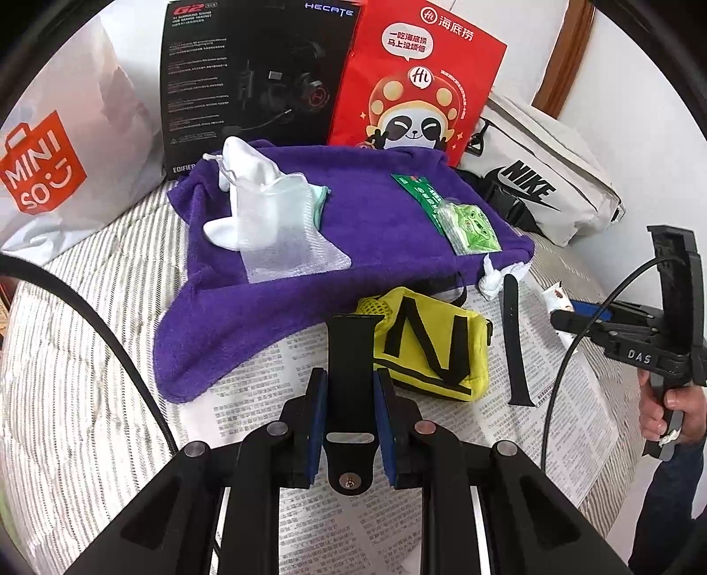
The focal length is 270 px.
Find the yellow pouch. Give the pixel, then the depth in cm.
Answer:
[431, 350], 17.7 cm

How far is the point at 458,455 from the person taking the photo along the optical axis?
0.064m

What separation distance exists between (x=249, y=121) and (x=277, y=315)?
0.242 m

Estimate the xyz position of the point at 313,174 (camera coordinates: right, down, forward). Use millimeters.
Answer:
(-44, -159, 299)

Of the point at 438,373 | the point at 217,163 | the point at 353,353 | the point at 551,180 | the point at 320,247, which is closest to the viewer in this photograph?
the point at 353,353

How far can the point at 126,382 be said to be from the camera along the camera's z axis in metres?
0.132

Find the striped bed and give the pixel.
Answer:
[80,336]

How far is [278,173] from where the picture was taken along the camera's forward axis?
0.238 meters

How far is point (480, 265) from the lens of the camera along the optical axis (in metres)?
0.228

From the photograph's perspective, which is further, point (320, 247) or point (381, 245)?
point (381, 245)

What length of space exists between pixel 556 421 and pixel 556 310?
103mm

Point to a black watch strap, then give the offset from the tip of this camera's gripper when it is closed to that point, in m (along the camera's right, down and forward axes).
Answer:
(351, 367), offset (0.002, -0.006, -0.007)

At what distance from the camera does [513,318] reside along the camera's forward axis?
0.231 metres

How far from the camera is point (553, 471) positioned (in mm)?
146

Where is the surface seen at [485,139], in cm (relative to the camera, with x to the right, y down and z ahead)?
(22.5, -27.3, 34.2)

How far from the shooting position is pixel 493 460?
0.207 ft

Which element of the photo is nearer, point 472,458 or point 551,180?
point 472,458

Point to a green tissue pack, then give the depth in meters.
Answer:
(469, 226), 0.263 meters

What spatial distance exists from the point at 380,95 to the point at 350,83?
1.72 inches

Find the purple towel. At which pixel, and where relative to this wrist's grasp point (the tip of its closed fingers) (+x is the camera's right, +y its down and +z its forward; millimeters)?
(376,248), offset (25, -88, 114)

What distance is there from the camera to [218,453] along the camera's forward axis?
0.070 meters

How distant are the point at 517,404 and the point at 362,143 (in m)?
0.350
